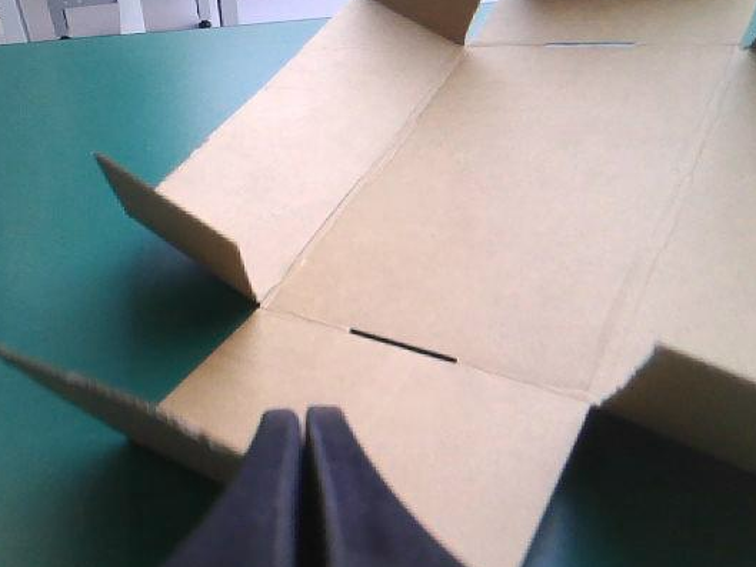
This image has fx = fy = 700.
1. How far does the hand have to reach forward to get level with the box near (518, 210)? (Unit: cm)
27.2cm.
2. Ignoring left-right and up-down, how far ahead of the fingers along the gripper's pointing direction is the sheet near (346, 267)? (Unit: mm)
265mm.
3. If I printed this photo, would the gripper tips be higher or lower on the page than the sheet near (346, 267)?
Lower.
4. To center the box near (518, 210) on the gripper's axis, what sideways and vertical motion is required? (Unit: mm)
Right 121mm and down 32mm.
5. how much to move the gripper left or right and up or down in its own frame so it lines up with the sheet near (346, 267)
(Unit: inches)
Right 1.1in and down 2.5in.
